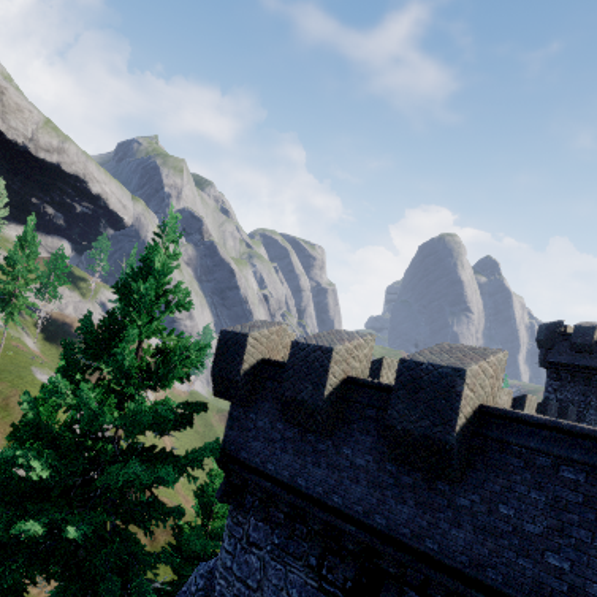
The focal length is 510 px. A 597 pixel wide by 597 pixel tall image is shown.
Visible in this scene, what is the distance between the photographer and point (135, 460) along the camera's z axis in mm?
10620

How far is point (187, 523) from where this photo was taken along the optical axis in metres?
24.4

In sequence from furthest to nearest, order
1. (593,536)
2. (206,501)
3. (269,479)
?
(206,501), (269,479), (593,536)

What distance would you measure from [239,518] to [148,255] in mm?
6960

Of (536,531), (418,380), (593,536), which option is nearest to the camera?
(593,536)

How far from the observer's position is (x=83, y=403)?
33.2ft

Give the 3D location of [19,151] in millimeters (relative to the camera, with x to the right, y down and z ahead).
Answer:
(-41778, -21698, 77823)

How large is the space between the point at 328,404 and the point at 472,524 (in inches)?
139

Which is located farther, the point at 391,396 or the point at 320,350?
the point at 320,350

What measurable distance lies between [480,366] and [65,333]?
79621mm

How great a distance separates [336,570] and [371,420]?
327 centimetres

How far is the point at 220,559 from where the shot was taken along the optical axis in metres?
12.9

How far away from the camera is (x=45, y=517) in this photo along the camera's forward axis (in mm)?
9838

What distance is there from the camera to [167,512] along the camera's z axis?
1313cm

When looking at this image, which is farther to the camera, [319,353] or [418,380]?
[319,353]

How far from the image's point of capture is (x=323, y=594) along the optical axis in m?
10.0

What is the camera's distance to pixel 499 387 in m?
8.58

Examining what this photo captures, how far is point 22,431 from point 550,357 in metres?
34.3

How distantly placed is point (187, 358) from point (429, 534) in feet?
21.8

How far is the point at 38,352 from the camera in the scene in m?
70.1

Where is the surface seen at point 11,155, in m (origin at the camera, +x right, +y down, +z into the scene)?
(-43.07, -21.04, 77.97)

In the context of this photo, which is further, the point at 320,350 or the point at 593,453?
the point at 320,350

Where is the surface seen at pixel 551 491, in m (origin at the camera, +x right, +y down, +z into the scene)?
(3.59, 2.76, 6.99)
